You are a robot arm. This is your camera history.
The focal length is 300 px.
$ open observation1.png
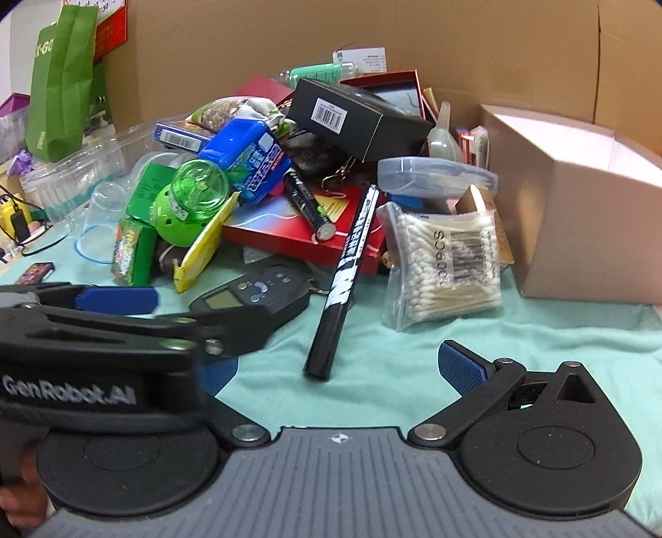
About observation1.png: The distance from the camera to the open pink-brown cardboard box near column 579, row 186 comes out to 16 cm.
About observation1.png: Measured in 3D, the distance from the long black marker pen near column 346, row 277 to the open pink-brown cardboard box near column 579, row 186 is 18 cm.
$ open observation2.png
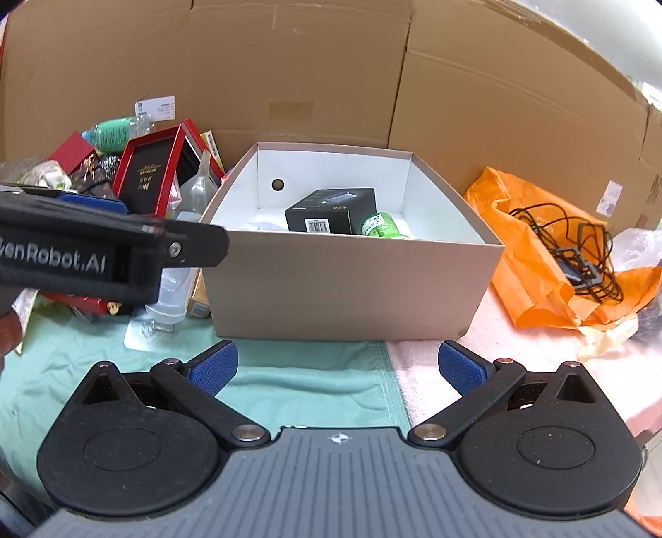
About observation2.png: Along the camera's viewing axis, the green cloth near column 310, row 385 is 25 cm out.
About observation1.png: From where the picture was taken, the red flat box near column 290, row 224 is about 25 cm away.
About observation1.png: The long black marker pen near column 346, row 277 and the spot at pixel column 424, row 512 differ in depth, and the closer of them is the spot at pixel column 424, row 512.
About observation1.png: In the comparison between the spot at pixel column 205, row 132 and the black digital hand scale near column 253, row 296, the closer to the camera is the black digital hand scale near column 253, row 296.
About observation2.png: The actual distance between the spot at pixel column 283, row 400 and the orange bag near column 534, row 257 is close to 34 cm.
